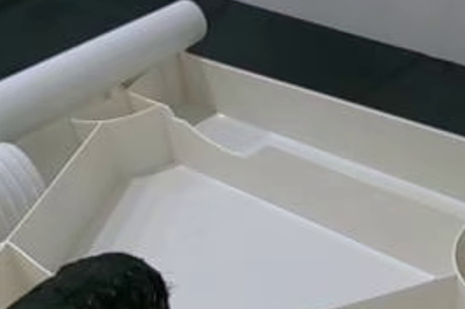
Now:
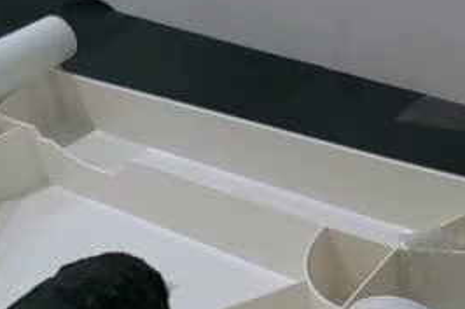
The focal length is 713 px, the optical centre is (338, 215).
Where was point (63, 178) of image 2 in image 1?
[191, 159]
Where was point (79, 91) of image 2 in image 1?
[205, 74]
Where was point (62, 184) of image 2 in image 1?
[189, 164]
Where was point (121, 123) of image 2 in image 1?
[245, 107]
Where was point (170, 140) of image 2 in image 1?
[294, 128]
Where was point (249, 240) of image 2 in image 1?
[385, 229]
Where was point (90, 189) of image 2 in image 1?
[219, 171]
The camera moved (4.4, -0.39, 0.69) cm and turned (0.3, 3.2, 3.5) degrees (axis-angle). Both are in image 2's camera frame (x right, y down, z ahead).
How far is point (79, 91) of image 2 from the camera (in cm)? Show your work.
Same point in image 1: (205, 74)
Lens distortion: small
Without the rotation = (205, 74) rotated by (-0.3, -3.2, -3.5) degrees = (155, 86)
Shift in x = 155 - 79 = 76 px
Pixels from centre = 155 - 338 = -183 px
Depth = (focal length * move right - pixels from centre * move ahead) / shift = (713 * 4.4 - (-183) * 0.69) / 76 = (3137.2 - (-126.27)) / 76 = 3263.47 / 76 = 42.9 cm
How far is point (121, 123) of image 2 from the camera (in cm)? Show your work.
Same point in image 1: (245, 107)
Lens distortion: small
Without the rotation = (245, 107) rotated by (-0.3, -3.2, -3.5) degrees = (198, 117)
Shift in x = 198 - 121 = 77 px
Pixels from centre = 198 - 338 = -140 px
Depth = (focal length * move right - pixels from centre * move ahead) / shift = (713 * 4.4 - (-140) * 0.69) / 77 = (3137.2 - (-96.6)) / 77 = 3233.8 / 77 = 42.0 cm
